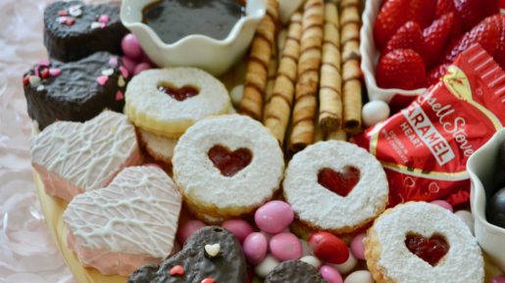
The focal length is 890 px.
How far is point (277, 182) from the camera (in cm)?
43.6
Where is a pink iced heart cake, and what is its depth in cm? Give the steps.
Position in the image: (125, 221)
Endpoints: (74, 251), (177, 190)
Size in pixels = √((177 − 74)² + (251 − 190)²) = 120 px
Real size ≈ 5.7 cm
Depth = focal length × real size ÷ size in pixels = 890 × 5.7 ÷ 120 = 42.3 cm
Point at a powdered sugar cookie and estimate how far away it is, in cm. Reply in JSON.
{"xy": [425, 256], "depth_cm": 41.4}
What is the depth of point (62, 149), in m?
0.44
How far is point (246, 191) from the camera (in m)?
0.43
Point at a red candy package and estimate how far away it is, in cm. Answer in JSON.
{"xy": [445, 130], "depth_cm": 45.8}
